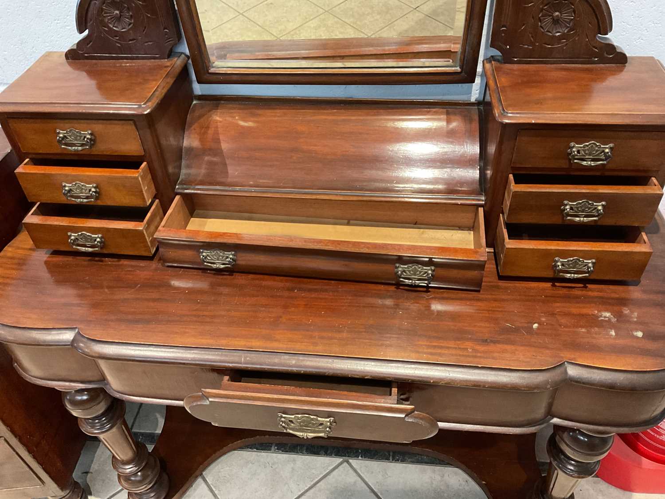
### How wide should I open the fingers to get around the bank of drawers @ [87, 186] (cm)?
About 25.2cm, judging by the image.

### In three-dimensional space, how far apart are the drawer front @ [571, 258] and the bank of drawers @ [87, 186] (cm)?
That's roughly 81.1cm.

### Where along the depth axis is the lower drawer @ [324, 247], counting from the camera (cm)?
Maybe 131.4cm.

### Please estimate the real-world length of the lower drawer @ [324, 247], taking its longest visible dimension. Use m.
It measures roughly 0.550m.

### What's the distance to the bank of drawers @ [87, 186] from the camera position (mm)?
About 1378mm from the camera.

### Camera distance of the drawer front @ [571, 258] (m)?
Estimated at 1.312m.

